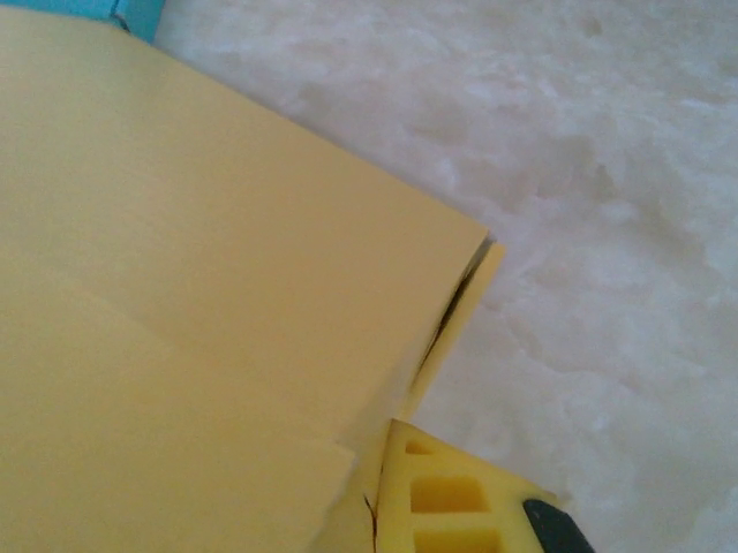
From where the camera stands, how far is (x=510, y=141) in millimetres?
221

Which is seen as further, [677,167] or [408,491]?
[677,167]

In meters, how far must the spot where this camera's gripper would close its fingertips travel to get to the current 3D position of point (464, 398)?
0.080

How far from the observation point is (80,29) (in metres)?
0.192

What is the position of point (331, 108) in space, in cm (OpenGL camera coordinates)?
(-1.8, 8.5, -22.2)

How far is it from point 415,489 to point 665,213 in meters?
0.201

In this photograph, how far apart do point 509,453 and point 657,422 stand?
59 millimetres

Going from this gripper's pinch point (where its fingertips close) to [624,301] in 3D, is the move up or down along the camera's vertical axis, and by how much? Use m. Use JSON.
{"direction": "up", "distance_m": 0.027}

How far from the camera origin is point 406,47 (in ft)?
0.803

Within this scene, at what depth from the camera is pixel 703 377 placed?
17.5cm

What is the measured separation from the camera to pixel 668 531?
0.494ft

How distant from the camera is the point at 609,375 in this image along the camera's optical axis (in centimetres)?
17.3

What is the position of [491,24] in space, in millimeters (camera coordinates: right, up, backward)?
(70, 148, -258)

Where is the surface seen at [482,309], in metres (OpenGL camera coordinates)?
(0.045, -0.011, -0.181)

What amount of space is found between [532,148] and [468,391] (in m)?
0.125

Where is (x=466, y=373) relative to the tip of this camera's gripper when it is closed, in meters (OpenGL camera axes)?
(0.036, 0.001, -0.076)

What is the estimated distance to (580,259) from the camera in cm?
19.4

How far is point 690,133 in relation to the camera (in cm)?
23.2

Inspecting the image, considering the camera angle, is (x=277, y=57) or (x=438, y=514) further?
(x=277, y=57)

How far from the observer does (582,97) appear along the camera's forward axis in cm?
23.8

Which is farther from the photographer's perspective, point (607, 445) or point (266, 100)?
point (266, 100)

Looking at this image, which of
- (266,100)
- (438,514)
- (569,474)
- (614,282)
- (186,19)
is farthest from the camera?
(186,19)

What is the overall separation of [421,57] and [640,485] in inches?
8.68

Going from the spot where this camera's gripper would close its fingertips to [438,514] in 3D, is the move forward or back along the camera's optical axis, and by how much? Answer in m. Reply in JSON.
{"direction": "back", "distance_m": 0.031}

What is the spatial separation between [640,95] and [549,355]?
16.4cm

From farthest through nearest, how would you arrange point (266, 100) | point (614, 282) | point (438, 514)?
point (266, 100) > point (614, 282) > point (438, 514)

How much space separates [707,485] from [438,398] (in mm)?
98
